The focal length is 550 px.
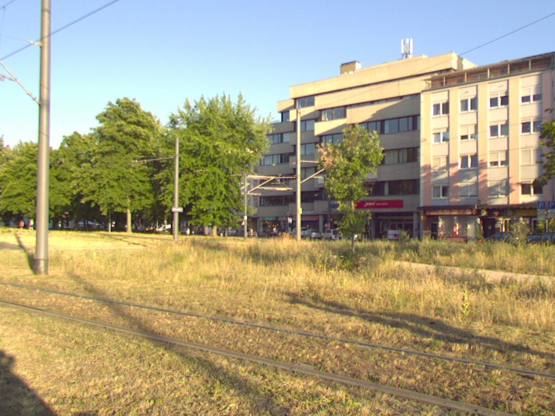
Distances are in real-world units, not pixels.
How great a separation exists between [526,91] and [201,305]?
50.7 m

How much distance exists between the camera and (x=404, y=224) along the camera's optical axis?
74.8 meters

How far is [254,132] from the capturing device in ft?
201

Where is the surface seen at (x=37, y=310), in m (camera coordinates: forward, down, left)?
(10.53, 1.83, 4.41)

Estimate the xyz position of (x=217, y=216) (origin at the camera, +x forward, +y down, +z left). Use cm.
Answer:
(6207, 84, 662)

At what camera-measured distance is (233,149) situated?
6302cm

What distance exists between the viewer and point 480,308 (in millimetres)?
9654

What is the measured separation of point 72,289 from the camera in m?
14.0

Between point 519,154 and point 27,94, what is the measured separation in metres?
47.2

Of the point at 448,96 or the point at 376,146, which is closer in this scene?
the point at 376,146

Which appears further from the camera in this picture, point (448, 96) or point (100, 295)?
point (448, 96)

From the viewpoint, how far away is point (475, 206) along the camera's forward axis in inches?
2194

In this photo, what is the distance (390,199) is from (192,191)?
2519 centimetres

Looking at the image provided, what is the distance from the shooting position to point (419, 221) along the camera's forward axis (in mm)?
73236

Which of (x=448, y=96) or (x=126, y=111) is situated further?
(x=126, y=111)

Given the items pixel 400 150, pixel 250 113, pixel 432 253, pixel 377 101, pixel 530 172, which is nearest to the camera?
pixel 432 253

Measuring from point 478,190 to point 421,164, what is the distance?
24.0 feet

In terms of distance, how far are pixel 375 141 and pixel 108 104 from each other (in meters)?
57.6

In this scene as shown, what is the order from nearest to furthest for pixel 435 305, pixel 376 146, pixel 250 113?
1. pixel 435 305
2. pixel 376 146
3. pixel 250 113

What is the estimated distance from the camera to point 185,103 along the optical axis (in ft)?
210

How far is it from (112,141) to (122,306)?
57.6m

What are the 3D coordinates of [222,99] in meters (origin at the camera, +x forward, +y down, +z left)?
(62.26, -11.81, 6.00)

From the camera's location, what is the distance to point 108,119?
6731 cm
